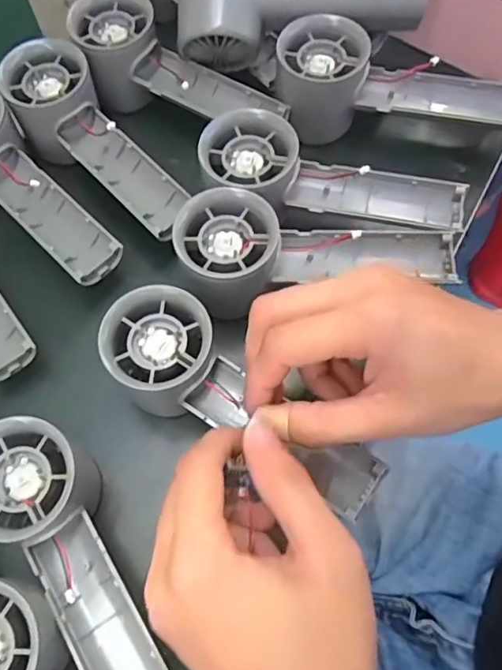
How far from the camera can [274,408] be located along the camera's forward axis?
0.792ft

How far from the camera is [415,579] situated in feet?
1.283

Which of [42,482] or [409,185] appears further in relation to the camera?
[409,185]

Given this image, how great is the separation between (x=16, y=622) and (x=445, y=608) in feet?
0.958

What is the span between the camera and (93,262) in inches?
12.69

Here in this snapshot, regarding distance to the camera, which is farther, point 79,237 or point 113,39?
point 113,39

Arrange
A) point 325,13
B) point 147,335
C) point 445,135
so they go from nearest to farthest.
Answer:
point 147,335 → point 325,13 → point 445,135

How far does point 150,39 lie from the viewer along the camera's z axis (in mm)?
369

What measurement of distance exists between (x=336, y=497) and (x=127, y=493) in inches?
4.84

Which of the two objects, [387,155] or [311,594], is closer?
[311,594]

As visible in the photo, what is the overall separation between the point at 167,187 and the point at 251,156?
56 millimetres

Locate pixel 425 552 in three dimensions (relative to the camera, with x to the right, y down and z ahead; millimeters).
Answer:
(125, 159, 394)

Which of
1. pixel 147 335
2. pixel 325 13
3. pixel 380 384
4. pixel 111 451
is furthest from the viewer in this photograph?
pixel 325 13

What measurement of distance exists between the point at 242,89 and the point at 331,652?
0.333 m

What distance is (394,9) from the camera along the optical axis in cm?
36.0

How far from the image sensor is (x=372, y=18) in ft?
1.207

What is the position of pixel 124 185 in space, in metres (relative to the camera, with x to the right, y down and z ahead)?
(-0.083, -0.095, 0.351)

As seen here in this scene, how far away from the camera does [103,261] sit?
0.322 meters

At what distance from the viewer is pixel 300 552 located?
0.198 metres

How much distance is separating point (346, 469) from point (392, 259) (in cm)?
12.9

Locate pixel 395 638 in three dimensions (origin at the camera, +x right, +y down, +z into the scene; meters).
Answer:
(0.106, 0.225, 0.395)

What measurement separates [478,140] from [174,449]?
301mm

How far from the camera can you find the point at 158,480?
0.319 m
